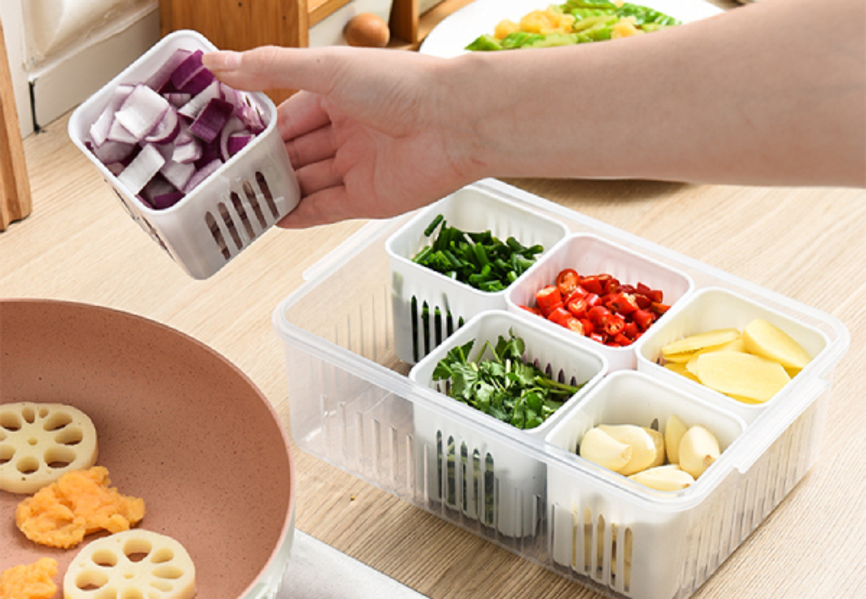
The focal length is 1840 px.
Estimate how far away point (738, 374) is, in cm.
90.9
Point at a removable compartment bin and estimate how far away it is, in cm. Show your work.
Location: (220, 192)
Edges: (121, 74), (251, 241)
Size in pixels = √((251 - 121)² + (241 - 74)²) = 212 px
Real size ≈ 9.7 cm
Depth = focal length · real size / size in pixels = 1840 · 9.7 / 212 = 84.2 cm
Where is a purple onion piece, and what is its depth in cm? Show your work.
Location: (142, 111)
Edges: (123, 127), (158, 94)
Size in pixels = √((158 - 123)² + (127 - 94)²) = 48 px
Real size ≈ 2.2 cm
Depth = focal length · real size / size in pixels = 1840 · 2.2 / 48 = 84.3 cm
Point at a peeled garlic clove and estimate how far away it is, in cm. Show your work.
Location: (664, 478)
Edges: (630, 477), (693, 479)
Size in pixels = √((693 - 630)² + (479 - 477)²) = 63 px
Real size ≈ 3.0 cm
Depth = focal length · real size / size in pixels = 1840 · 3.0 / 63 = 87.6 cm
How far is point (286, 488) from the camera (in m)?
0.800
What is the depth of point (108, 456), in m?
0.876
